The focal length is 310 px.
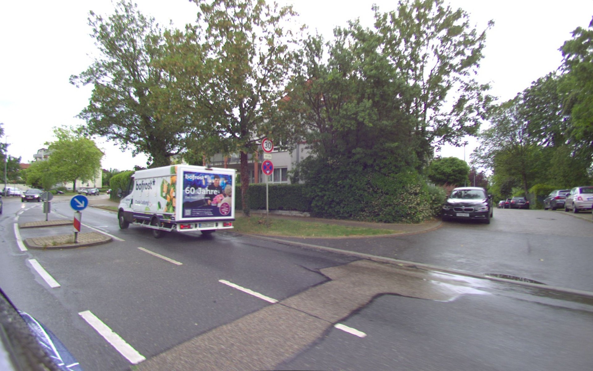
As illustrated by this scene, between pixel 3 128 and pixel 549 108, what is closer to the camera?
pixel 549 108

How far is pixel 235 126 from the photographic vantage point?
1284 cm

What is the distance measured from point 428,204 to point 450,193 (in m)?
2.43

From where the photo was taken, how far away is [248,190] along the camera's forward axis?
941cm

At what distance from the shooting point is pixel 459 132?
1427 cm

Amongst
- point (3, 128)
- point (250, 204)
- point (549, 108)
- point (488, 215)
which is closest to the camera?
point (250, 204)

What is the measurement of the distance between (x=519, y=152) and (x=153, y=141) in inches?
1660

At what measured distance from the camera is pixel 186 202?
27.2 feet

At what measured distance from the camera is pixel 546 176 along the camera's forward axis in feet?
120

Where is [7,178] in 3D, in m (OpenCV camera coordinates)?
(-45.97, -0.97, 49.82)

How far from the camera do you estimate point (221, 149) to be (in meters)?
12.9

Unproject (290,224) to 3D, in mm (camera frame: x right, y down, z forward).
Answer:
(-66, 1869, 14914)

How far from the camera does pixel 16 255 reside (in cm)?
784

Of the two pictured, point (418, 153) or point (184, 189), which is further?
point (418, 153)

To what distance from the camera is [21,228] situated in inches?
565

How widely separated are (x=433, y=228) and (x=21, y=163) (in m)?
63.7

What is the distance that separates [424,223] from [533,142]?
35556 mm

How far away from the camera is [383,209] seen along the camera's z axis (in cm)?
1314

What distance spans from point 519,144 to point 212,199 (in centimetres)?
4461

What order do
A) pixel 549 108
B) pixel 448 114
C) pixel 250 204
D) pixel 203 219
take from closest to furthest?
pixel 203 219 < pixel 250 204 < pixel 448 114 < pixel 549 108

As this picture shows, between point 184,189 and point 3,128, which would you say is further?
point 3,128

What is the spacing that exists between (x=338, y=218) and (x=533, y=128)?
3601cm

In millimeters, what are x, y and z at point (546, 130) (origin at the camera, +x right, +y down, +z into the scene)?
(31208, -6483, 37786)
